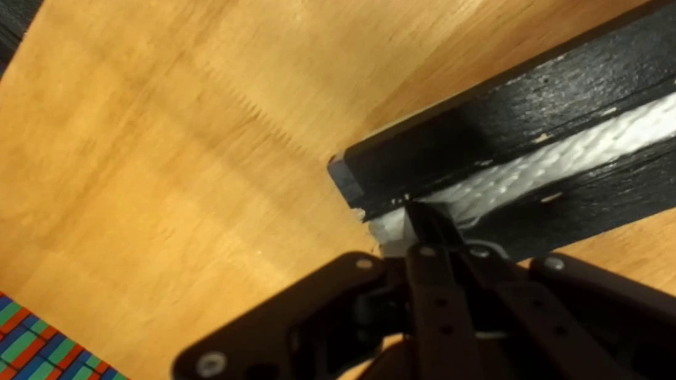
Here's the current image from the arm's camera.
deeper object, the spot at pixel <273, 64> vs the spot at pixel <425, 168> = The spot at pixel <273, 64>
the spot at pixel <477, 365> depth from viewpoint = 76 mm
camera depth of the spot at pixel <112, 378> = 614 mm
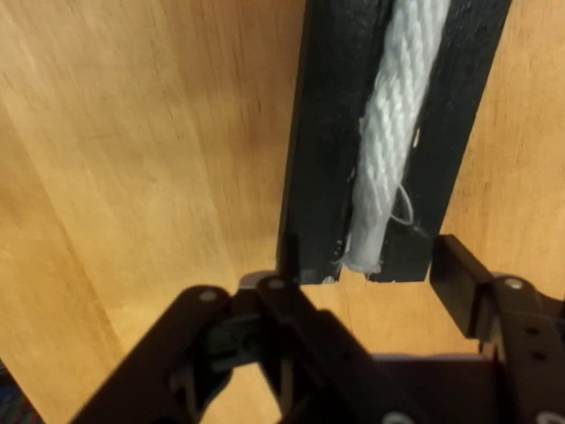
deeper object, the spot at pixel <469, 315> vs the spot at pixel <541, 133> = The spot at pixel <541, 133>
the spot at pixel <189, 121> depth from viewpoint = 205 mm
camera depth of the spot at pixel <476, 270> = 135 mm
